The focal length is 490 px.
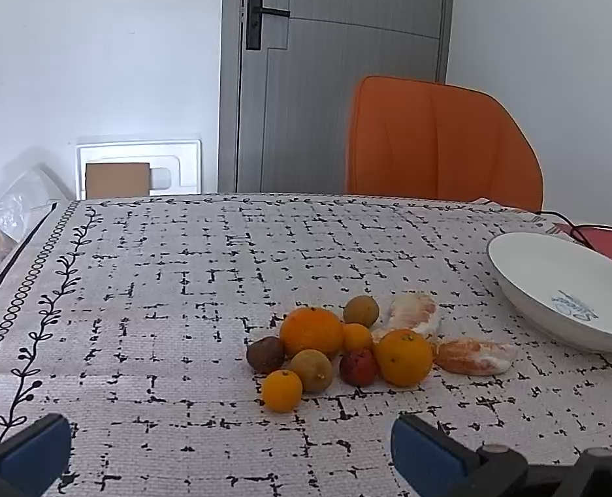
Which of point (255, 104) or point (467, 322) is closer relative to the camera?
point (467, 322)

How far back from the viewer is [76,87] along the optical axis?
1563 mm

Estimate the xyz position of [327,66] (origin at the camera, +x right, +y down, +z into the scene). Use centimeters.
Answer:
(9.6, -68.2, 174.2)

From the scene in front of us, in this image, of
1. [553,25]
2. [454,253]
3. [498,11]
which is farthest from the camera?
[498,11]

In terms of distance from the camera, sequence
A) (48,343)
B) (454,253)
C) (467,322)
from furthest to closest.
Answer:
1. (454,253)
2. (467,322)
3. (48,343)

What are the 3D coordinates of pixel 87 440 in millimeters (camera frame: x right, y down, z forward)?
(-117, 103, 229)

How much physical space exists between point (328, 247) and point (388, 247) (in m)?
0.07

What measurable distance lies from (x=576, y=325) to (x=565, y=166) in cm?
108.6

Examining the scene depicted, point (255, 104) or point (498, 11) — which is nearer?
point (498, 11)

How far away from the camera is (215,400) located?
0.28 metres

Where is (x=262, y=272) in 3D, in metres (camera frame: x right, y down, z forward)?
(-0.038, 0.021, 0.426)

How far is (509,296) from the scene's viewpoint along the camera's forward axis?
40.3 centimetres

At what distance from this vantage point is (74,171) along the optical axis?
168.2 cm

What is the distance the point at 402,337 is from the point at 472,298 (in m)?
0.15

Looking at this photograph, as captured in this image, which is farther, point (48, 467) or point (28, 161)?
point (28, 161)

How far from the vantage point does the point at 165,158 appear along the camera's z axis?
173.2 centimetres

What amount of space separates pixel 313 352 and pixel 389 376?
2.10 inches

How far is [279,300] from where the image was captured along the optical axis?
0.38 metres

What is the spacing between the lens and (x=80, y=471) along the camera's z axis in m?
0.21

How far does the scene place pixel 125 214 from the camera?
0.54 m

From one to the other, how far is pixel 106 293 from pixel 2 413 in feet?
0.49

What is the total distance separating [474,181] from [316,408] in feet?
2.68

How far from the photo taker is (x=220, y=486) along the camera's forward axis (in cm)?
22.1
